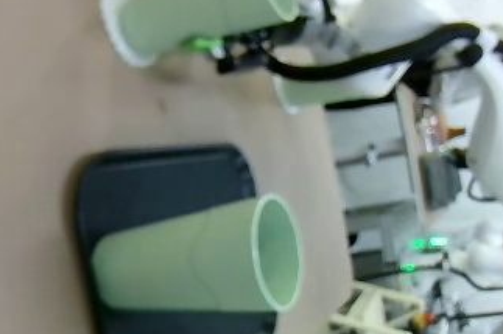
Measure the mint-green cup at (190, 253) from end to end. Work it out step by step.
Physical span ≈ 17.1 cm
Endpoints: (94, 253), (301, 253)
Span in the image = 301 - 94 = 207 px
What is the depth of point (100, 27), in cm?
52.0
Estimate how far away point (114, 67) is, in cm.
53.3
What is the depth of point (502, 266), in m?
2.072
